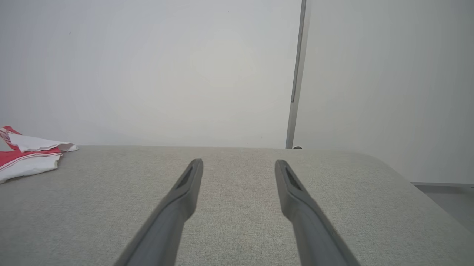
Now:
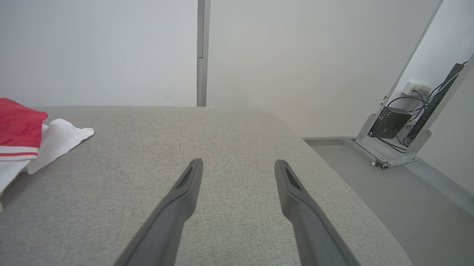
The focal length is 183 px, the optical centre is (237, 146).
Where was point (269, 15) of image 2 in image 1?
[364, 58]
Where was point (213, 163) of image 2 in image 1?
[330, 211]
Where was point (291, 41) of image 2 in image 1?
[390, 79]
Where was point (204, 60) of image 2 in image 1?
[296, 104]
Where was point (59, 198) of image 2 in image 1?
[210, 229]
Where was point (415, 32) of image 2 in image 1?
out of view
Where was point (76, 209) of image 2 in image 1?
[224, 241]
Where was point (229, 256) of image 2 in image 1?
out of view
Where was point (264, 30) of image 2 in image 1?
[359, 72]
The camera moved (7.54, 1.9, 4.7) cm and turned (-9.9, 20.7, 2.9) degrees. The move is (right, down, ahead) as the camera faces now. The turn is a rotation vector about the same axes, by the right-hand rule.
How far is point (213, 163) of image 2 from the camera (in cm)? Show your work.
In image 1: (330, 211)
Lens distortion: small
With the camera's turn undone = (330, 211) rotated by (9.9, -20.7, -2.9) degrees = (257, 170)
Parallax in x = 257 − 213 = 44 px
Pixels from centre = 257 − 237 = 20 px
Depth = (focal length × move right − pixels from centre × move ahead) / parallax = (183 × 7.54 − 20 × 4.7) / 44 = (1379.82 − 94) / 44 = 1285.82 / 44 = 29.2 cm
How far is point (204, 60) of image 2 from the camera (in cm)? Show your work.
In image 1: (296, 104)
Lens distortion: small
With the camera's turn undone = (296, 104) rotated by (9.9, -20.7, -2.9) degrees = (226, 70)
Parallax in x = 226 − 204 = 22 px
Pixels from centre = 226 − 237 = -11 px
Depth = (focal length × move right − pixels from centre × move ahead) / parallax = (183 × 7.54 − (-11) × 4.7) / 22 = (1379.82 − (-51.7)) / 22 = 1431.52 / 22 = 65.1 cm
